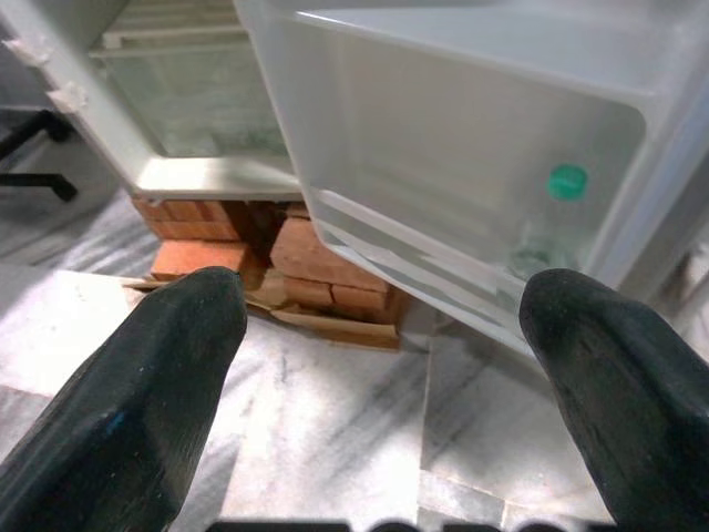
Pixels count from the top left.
the green cap located at (565,185) width (real) (centimetres)	3.1
